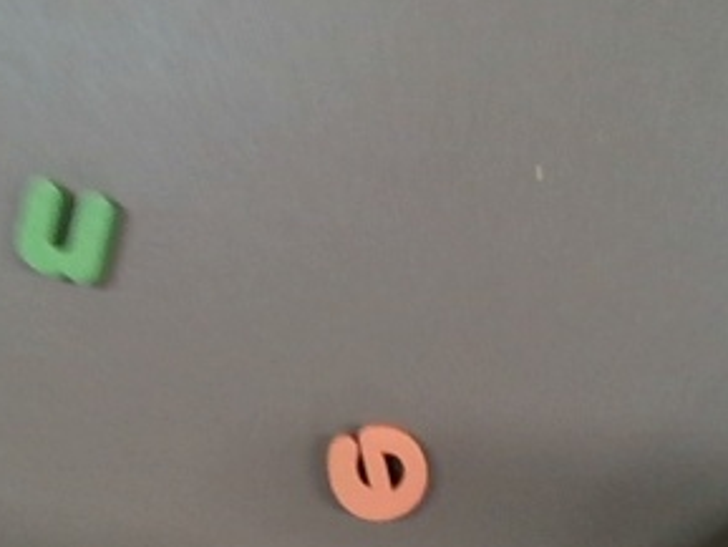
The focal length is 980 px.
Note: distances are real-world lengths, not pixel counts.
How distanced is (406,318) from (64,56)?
11.7 centimetres

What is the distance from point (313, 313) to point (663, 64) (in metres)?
0.111

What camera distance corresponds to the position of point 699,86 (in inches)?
10.28

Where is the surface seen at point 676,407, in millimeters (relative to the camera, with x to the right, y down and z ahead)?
(82, 36, 262)

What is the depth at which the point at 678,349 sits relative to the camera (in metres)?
0.262

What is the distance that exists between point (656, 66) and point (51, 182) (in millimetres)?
163

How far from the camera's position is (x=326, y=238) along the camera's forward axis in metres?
0.263

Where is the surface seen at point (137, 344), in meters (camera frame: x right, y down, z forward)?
(-0.063, 0.020, 0.265)

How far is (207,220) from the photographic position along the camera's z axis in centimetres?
26.4

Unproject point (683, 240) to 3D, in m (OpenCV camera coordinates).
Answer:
(0.083, -0.008, 0.262)

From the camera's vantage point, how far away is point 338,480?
260 millimetres

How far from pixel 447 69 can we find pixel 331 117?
0.107 ft

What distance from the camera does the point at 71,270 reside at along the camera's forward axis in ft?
0.839

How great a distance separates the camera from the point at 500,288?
26.3cm

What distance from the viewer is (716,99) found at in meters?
0.261

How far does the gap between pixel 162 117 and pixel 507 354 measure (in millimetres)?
112

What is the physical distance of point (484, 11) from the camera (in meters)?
0.262
